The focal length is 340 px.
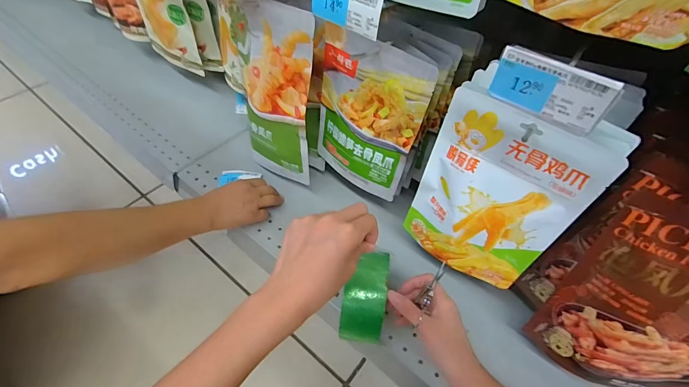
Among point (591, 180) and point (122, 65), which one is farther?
point (122, 65)

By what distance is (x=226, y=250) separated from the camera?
0.785 metres

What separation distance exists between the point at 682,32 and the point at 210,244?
807mm

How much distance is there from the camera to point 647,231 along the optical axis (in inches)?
12.02

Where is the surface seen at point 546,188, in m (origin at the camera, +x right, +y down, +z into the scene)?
(0.213, -0.006, 0.353)

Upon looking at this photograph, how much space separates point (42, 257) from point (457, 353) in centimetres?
42.8

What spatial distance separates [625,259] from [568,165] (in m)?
0.104

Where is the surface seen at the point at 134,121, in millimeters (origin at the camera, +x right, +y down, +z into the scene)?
(-472, -162, 754)

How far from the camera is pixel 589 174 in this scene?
12.72 inches

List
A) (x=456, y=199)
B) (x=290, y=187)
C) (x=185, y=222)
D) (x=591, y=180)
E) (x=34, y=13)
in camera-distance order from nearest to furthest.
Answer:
(x=591, y=180), (x=456, y=199), (x=185, y=222), (x=290, y=187), (x=34, y=13)

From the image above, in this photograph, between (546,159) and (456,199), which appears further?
(456,199)

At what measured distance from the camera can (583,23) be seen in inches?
11.15

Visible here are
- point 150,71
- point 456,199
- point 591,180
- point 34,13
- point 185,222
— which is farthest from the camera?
point 34,13

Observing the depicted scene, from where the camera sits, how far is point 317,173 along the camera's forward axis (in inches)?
27.24

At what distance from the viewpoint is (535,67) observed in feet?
0.803

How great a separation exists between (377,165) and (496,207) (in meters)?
0.193

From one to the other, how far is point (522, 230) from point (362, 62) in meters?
0.289

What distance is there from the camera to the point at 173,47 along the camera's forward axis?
0.751 meters

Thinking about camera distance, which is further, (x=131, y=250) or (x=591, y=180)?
(x=131, y=250)

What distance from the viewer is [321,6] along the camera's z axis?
334 millimetres

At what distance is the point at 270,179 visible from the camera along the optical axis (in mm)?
659

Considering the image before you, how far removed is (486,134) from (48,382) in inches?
29.88

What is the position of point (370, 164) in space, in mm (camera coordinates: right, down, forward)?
(40, -46, 528)
